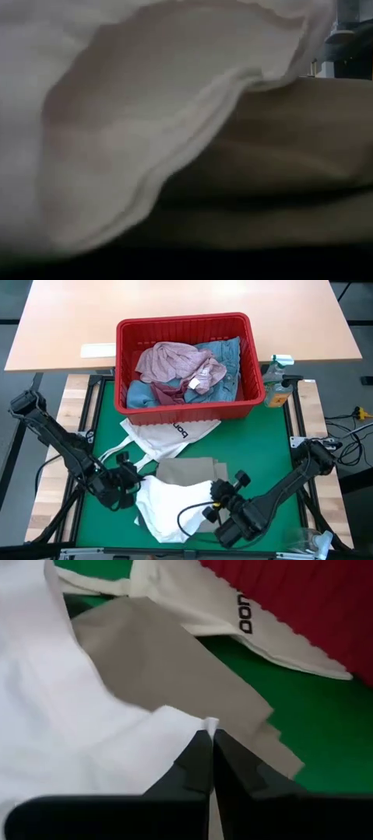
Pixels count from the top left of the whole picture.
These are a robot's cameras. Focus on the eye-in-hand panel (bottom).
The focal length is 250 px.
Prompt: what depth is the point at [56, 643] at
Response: 21.7 cm.

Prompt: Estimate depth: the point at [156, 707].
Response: 23.9 cm.

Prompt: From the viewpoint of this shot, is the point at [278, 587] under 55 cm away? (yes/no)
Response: Yes.

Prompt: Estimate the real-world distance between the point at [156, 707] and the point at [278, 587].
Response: 26.3 cm.

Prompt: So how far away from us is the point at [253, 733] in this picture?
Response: 23.8 cm.

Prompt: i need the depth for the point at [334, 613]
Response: 33.0 cm.

